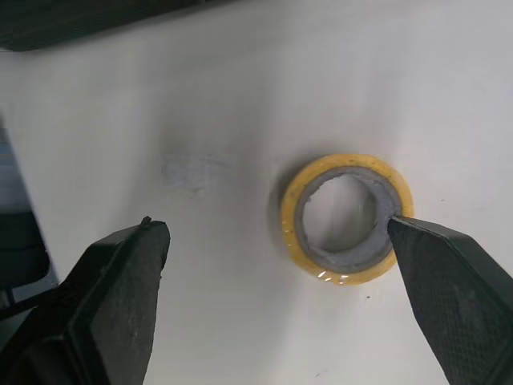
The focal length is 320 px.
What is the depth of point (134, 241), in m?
0.075
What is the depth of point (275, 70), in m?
0.124
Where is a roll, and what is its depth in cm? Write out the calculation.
Pixel: (337, 270)
Endpoints: (321, 279), (366, 154)
Span in the image = sqrt((366 - 321)^2 + (279 - 154)^2) = 133 px
Physical span: about 5.0 cm
Depth = focal length * physical span / span in the image = 320 * 5.0 / 133 = 12.0 cm
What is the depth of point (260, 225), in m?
0.128
